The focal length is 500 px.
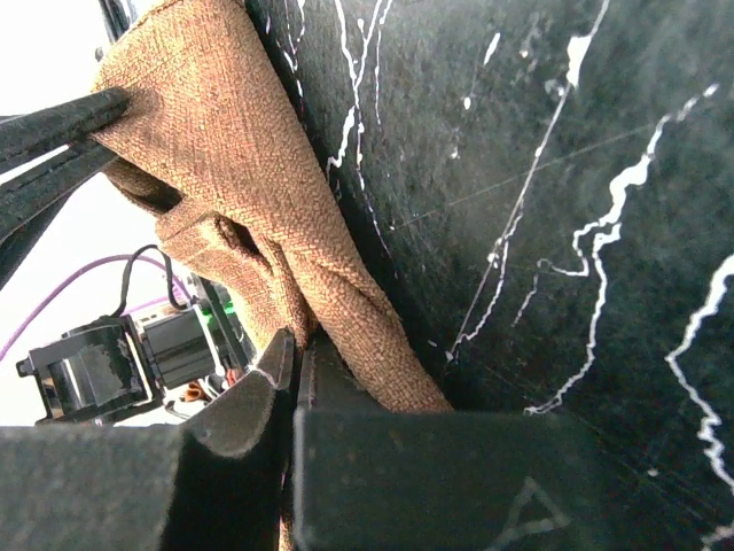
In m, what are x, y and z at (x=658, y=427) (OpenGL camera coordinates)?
(0.034, -0.018, -0.060)

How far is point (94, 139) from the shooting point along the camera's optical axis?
109 millimetres

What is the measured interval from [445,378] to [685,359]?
0.173ft

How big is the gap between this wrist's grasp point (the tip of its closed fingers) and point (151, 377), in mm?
300

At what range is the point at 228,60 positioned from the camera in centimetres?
11.7

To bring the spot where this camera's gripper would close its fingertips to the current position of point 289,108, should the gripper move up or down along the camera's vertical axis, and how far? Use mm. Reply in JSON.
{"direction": "up", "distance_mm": 58}

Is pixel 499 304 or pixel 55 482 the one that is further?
pixel 499 304

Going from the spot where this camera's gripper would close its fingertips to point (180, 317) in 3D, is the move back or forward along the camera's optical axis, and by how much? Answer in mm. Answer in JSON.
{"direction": "forward", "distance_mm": 271}

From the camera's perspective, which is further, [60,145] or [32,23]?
[32,23]

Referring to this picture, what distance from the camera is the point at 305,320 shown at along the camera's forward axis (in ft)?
0.404

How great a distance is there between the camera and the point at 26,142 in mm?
97

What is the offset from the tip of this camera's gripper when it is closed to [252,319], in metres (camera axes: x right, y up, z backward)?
(-0.016, 0.006, -0.002)

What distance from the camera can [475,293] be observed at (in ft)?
0.274

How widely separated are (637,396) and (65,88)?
1.921 feet

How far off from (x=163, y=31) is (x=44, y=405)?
0.337 meters

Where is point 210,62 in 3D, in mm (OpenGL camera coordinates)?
(-38, 51, -117)

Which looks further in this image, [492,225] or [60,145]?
[60,145]

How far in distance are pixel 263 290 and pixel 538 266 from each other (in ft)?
0.272

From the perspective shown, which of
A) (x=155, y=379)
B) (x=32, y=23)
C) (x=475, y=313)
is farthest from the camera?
(x=32, y=23)

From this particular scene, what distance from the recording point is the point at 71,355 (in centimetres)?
35.9

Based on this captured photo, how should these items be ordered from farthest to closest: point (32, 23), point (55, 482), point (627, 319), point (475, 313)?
point (32, 23)
point (475, 313)
point (627, 319)
point (55, 482)

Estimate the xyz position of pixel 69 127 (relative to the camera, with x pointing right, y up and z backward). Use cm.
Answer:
(-6.5, 3.2, -10.3)

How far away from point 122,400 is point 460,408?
344 mm

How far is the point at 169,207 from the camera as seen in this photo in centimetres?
14.6

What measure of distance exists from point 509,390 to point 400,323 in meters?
0.027

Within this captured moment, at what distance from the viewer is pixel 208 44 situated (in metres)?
0.118

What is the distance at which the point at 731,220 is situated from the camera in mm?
46
